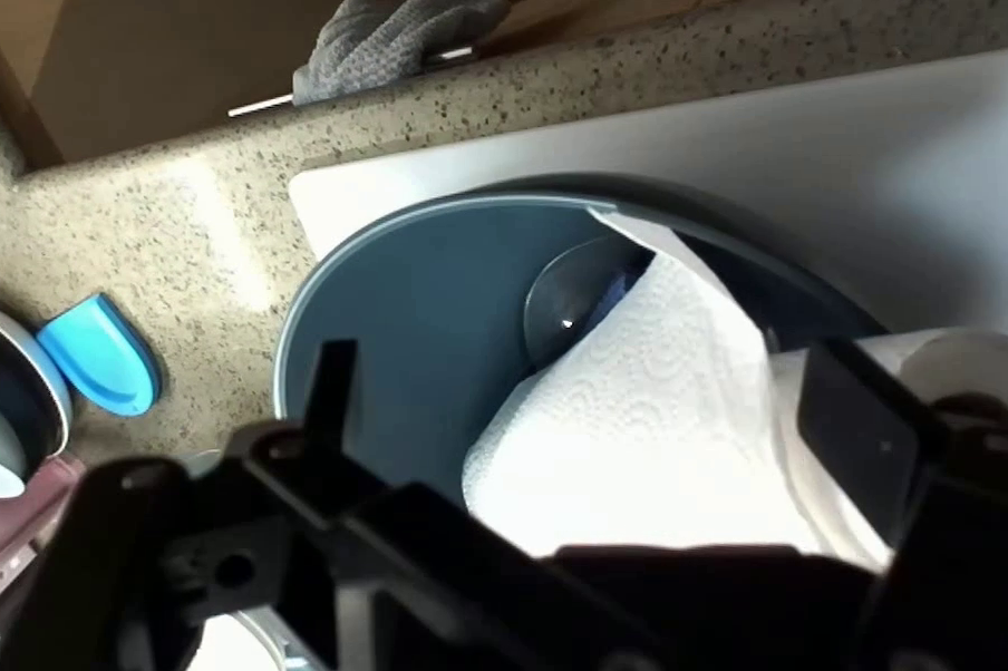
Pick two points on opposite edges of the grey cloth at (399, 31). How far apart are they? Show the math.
Real size ≈ 13.9 cm
Opposite edges: (312, 54), (508, 4)
Size in the image = √((508 − 312)² + (54 − 4)²) = 202 px
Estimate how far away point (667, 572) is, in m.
0.094
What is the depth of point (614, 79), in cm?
37.2
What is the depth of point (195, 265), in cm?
56.8
